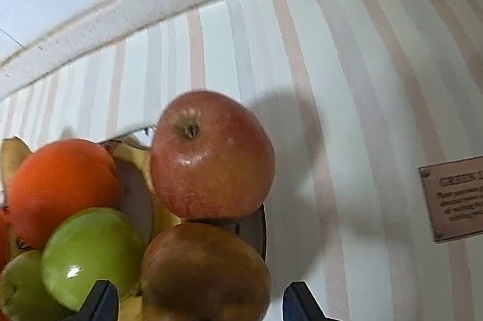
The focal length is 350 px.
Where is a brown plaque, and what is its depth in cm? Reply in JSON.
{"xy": [474, 196], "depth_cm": 15.8}
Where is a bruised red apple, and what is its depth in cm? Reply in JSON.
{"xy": [204, 289], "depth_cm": 12.3}
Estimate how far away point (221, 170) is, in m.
0.139
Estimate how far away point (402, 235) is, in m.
0.173
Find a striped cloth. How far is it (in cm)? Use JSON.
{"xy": [368, 73], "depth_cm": 20.9}
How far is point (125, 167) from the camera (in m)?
0.229
